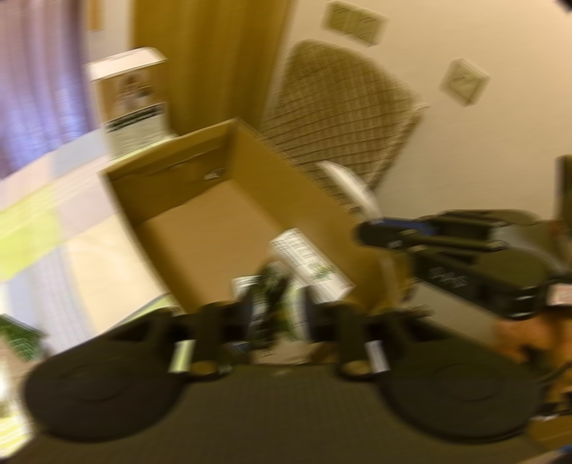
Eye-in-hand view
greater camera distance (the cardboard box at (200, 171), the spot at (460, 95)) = The spot at (460, 95)
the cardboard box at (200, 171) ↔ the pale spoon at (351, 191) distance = 28 centimeters
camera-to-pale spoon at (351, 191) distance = 19 centimeters
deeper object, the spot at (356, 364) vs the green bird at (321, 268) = The green bird at (321, 268)
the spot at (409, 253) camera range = 15 centimeters
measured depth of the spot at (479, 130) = 49 centimeters
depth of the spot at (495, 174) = 51 centimeters
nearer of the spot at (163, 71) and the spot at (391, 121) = The spot at (163, 71)
